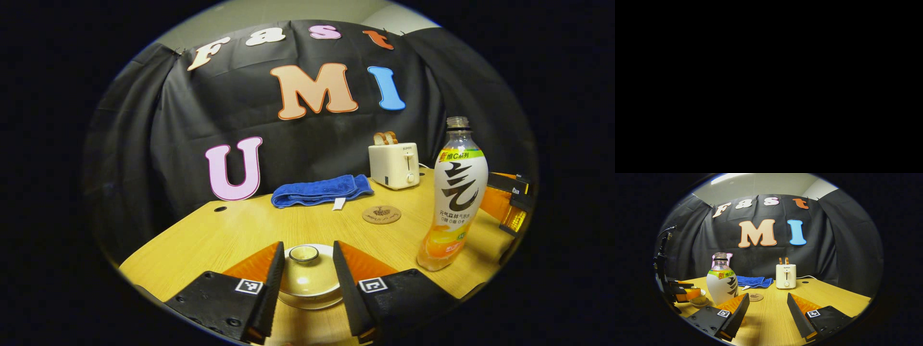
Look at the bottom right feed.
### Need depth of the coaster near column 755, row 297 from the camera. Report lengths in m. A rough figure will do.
0.33 m

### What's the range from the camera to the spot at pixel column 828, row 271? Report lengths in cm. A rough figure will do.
59 cm

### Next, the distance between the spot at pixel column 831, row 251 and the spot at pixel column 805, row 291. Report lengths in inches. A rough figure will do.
21 in

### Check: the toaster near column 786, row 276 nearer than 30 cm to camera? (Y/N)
N

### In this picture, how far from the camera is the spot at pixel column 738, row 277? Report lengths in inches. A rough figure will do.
25 in

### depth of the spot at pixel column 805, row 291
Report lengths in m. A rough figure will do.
0.37 m

